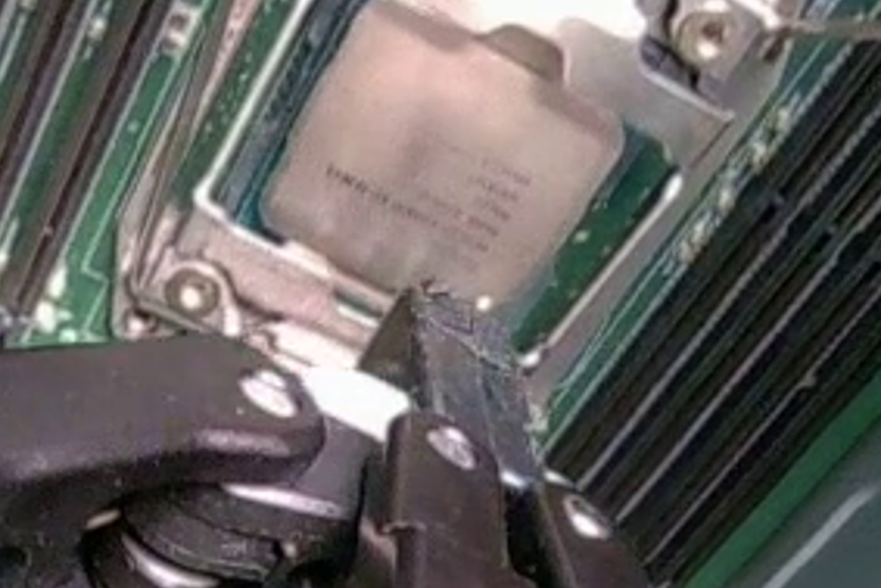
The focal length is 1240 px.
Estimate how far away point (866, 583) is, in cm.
20.0
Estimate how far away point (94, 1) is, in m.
0.17
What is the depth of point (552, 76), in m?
0.17
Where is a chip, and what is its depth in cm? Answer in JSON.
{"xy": [443, 163], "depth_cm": 17.5}
